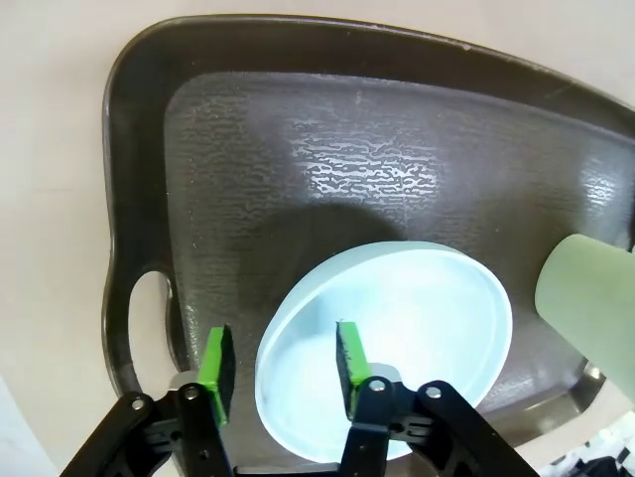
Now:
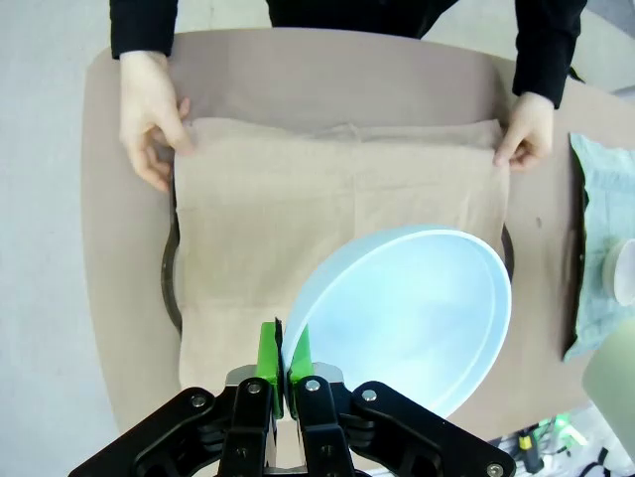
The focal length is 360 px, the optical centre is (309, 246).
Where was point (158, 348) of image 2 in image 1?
hidden
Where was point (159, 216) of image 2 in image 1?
[88, 196]
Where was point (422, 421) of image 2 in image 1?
on the gripper
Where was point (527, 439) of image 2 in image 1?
hidden
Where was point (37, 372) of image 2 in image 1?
out of view
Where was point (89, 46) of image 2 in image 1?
out of view
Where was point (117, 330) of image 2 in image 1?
[49, 404]
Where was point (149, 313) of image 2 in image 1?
[97, 385]
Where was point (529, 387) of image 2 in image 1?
[602, 409]
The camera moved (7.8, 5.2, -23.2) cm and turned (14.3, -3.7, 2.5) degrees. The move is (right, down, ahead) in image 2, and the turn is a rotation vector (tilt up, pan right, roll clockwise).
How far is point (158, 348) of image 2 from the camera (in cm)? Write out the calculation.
In image 1: hidden, so can't triangulate
Depth by eye ~ 39.8 cm
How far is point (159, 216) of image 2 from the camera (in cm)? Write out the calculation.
In image 1: (88, 196)
Lens distortion: too large to triangulate
Depth by eye ~ 38.4 cm
